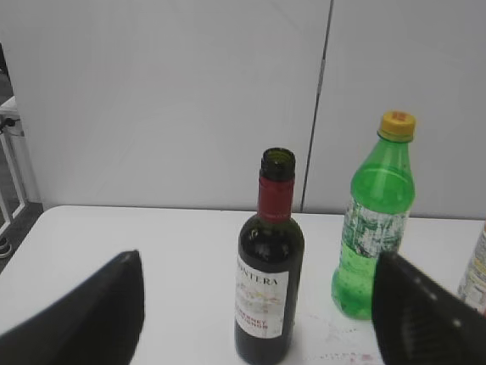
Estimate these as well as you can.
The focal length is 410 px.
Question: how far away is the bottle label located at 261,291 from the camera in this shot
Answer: 37.0 cm

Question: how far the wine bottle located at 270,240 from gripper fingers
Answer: 23.3 cm

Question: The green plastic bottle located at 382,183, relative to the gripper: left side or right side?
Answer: right

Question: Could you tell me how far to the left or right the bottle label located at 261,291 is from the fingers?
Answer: right 0.7 cm

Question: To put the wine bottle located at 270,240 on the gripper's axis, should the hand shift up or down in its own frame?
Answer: down

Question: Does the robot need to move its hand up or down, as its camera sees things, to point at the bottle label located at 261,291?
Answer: down

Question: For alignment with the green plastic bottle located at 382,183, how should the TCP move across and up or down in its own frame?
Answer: right 12.4 cm and down 8.0 cm

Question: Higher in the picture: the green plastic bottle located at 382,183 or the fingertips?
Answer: the green plastic bottle located at 382,183

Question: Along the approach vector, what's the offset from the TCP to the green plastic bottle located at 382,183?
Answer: 27.5 cm

